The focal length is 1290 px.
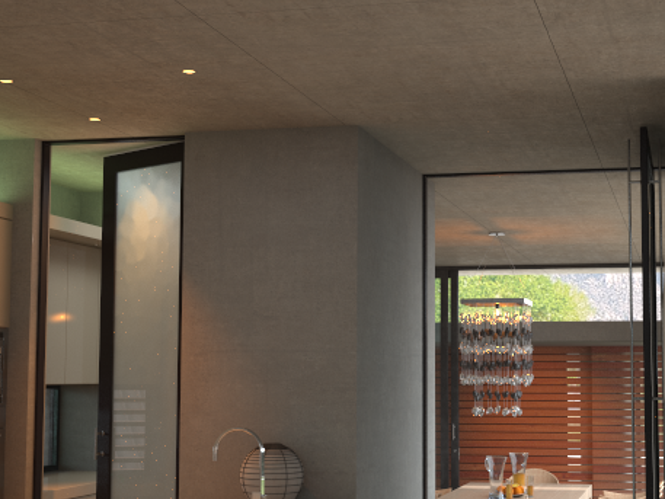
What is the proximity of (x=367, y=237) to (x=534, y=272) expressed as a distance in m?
10.0

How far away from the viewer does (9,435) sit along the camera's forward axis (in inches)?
291

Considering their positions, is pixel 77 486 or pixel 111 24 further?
pixel 77 486

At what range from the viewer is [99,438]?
25.9 feet

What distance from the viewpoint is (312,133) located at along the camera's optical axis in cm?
708

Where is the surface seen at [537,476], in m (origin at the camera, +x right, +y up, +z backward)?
(2.26, -2.50, -14.05)

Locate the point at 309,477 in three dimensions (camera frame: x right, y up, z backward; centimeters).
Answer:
(-12, -122, -690)

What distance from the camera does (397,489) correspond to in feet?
25.5

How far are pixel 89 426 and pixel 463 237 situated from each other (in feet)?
15.2

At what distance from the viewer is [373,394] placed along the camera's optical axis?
7.23 m

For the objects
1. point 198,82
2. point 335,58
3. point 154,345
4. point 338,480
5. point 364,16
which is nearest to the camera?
point 364,16

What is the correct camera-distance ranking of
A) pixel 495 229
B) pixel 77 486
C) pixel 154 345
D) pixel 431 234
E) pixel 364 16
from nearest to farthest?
pixel 364 16, pixel 154 345, pixel 77 486, pixel 431 234, pixel 495 229

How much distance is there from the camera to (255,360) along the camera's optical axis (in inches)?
277

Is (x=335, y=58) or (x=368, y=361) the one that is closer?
(x=335, y=58)

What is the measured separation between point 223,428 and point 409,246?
1898mm

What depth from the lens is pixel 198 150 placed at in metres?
7.25

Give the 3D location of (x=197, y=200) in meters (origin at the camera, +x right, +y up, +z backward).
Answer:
(-0.75, 0.28, -7.23)

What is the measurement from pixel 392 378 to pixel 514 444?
39.3ft

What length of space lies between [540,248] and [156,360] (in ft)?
22.6

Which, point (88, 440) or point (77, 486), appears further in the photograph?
point (88, 440)

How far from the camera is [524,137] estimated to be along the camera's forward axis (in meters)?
7.32

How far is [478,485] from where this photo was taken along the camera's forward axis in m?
13.2

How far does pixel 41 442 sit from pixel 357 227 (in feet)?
7.36
